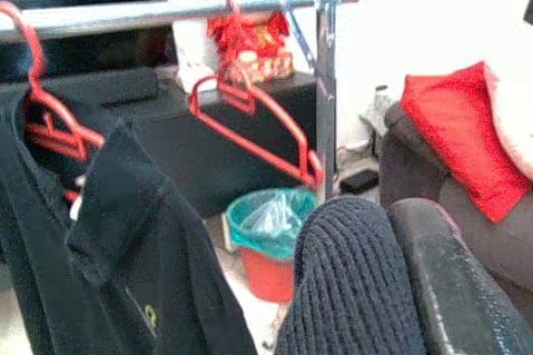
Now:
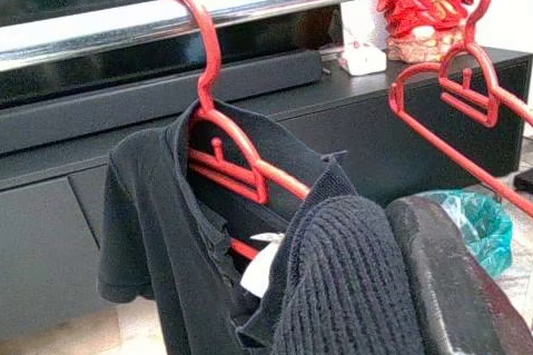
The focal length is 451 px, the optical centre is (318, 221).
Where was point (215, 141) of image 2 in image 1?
[45, 116]
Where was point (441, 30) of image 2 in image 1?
[262, 56]
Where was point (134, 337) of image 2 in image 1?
out of view
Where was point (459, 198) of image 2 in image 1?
[284, 195]
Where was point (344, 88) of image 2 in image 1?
[179, 102]
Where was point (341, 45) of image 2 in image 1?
[176, 64]
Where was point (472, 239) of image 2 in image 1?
[296, 227]
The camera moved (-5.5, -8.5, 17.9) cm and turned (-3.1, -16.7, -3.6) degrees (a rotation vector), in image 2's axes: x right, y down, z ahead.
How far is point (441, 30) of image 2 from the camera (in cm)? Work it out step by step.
Match in image 1: (262, 56)
Lens distortion: small
Corrected for the turn = (262, 56) rotated by (3.1, 16.7, 3.6) degrees = (406, 27)
Parallax in x = 406 - 441 = -35 px
Pixels from centre = 406 - 318 = 88 px
Depth = (focal length · move right - pixels from centre · move ahead) / parallax = (451 · (-5.5) - 88 · 17.9) / (-35) = (-2480.5 - 1575.2) / (-35) = -4055.7 / (-35) = 115.9 cm
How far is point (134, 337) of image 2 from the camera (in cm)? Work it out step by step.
Match in image 1: out of view, so can't triangulate
Depth by eye ≈ 116.0 cm
